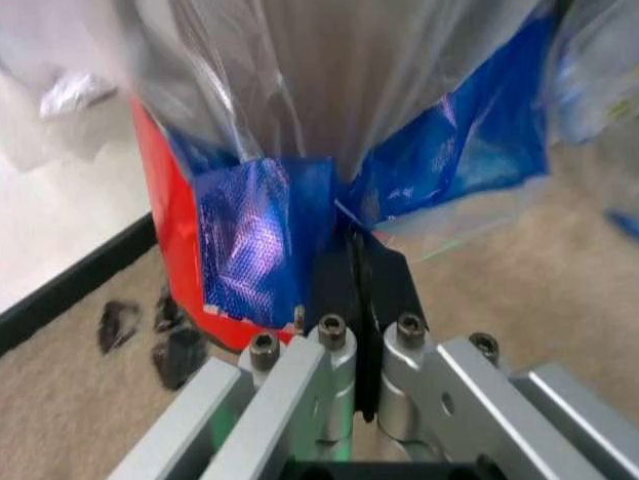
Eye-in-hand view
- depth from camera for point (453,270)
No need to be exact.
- 54 cm.
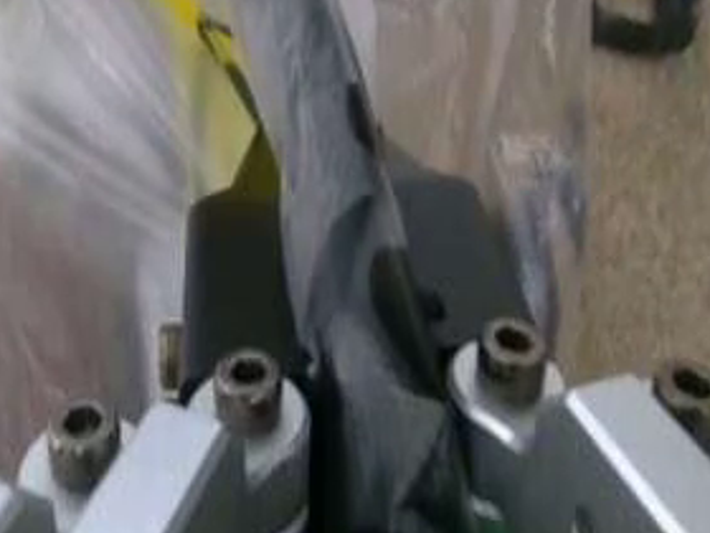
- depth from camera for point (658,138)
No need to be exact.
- 43 cm.
